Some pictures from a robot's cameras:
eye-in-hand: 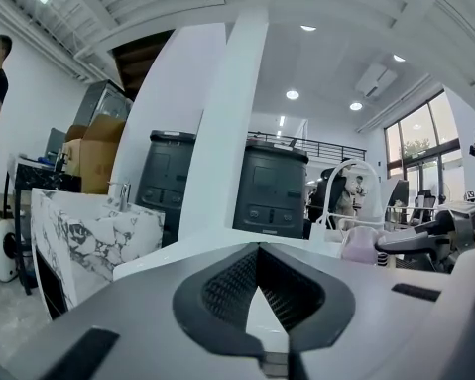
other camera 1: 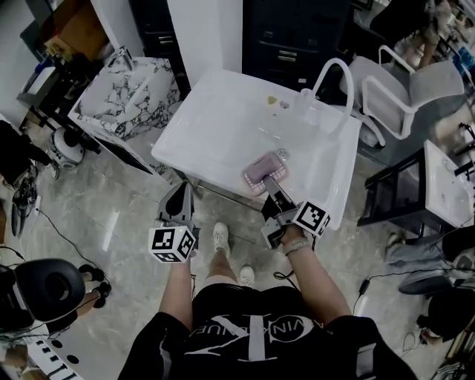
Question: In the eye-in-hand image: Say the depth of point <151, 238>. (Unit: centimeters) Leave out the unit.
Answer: 64.8

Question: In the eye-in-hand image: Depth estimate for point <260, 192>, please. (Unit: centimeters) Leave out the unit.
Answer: 96.7

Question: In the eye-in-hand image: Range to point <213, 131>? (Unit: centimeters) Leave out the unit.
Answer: 70.1

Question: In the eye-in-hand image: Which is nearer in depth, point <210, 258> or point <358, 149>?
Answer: point <210, 258>

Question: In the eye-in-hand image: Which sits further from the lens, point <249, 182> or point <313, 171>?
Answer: point <313, 171>

